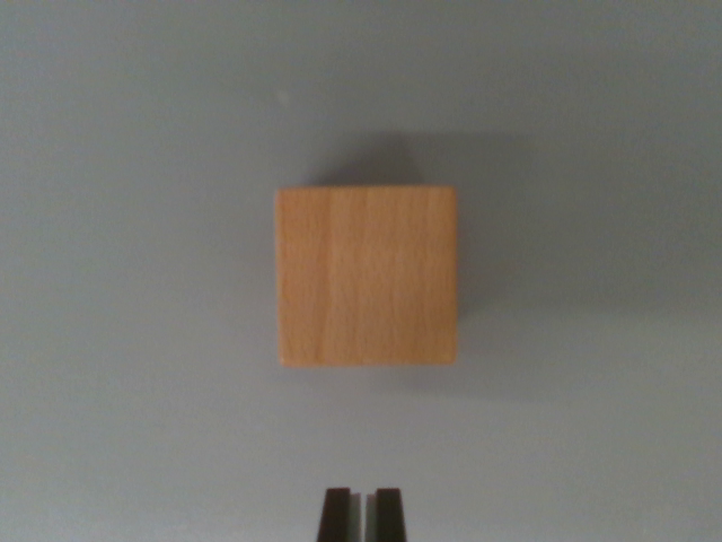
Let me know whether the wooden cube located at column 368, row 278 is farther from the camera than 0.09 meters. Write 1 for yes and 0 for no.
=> 1
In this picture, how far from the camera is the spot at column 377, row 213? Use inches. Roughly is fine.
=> Approximately 7 inches
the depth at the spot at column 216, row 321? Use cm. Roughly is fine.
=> Approximately 21 centimeters
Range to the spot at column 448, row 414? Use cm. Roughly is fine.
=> Approximately 21 centimeters
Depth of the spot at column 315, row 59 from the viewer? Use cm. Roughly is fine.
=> Approximately 20 centimeters
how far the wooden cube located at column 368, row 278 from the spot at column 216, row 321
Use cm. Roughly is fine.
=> Approximately 6 centimeters
